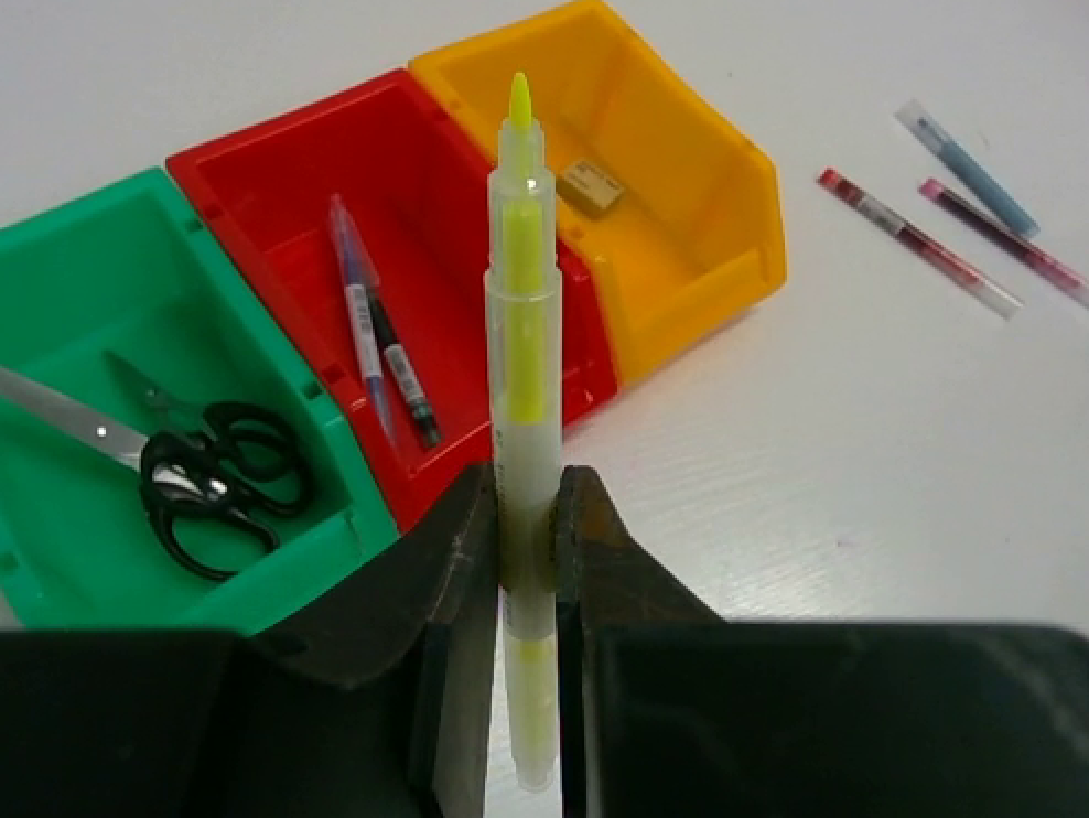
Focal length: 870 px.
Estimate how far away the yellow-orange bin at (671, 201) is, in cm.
43.4
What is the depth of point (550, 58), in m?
0.448
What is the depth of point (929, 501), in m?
0.432
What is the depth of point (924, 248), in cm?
50.8
